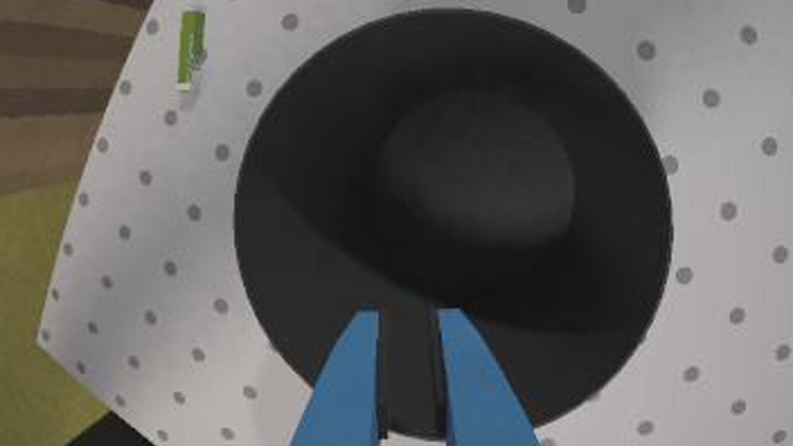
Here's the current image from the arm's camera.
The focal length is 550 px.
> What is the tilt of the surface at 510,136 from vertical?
90°
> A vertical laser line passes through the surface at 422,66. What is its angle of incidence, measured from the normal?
80°
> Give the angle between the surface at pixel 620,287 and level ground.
85°
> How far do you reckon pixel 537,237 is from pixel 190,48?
0.254m
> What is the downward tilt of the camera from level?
74°
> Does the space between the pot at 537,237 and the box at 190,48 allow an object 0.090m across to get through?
Yes
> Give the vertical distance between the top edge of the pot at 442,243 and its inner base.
0.140m
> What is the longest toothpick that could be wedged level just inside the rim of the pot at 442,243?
0.159m
